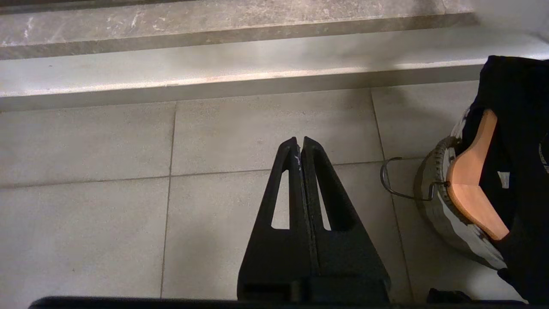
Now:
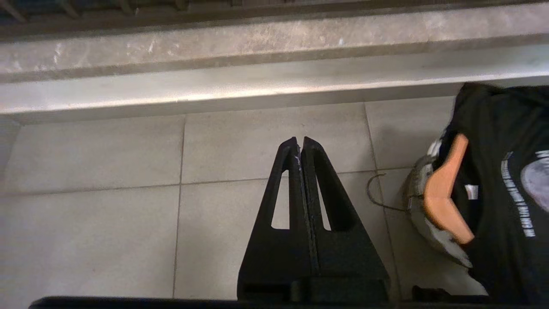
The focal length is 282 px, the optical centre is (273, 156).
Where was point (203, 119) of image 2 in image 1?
[196, 105]
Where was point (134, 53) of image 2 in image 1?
[115, 28]
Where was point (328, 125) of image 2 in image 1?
[331, 113]
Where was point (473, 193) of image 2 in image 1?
[504, 181]
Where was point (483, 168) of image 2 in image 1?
[516, 151]
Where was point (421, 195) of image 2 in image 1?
[444, 183]
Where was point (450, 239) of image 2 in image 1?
[478, 235]
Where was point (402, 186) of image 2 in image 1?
[412, 178]
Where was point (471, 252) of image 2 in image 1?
[505, 251]
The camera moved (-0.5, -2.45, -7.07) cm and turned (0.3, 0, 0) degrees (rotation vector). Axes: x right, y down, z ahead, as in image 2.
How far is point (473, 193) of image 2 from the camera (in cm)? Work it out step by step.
In image 1: (504, 181)
Lens distortion: small
Without the rotation = (504, 181) rotated by (-0.3, 0, 0) degrees = (504, 182)
Disparity in x = 504 - 473 = 31 px
Pixels from centre = 504 - 273 = 231 px
Depth = (focal length * move right - pixels from centre * move ahead) / disparity = (282 * (-0.5) - 231 * (-7.07)) / 31 = (-141 - (-1633.17)) / 31 = 1492.17 / 31 = 48.1 cm
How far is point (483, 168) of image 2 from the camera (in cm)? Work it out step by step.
In image 1: (516, 151)
Lens distortion: small
Without the rotation = (516, 151) rotated by (-0.3, 0, 0) degrees = (516, 152)
Disparity in x = 516 - 483 = 33 px
Pixels from centre = 516 - 273 = 243 px
Depth = (focal length * move right - pixels from centre * move ahead) / disparity = (282 * (-0.5) - 243 * (-7.07)) / 33 = (-141 - (-1718.01)) / 33 = 1577.01 / 33 = 47.8 cm
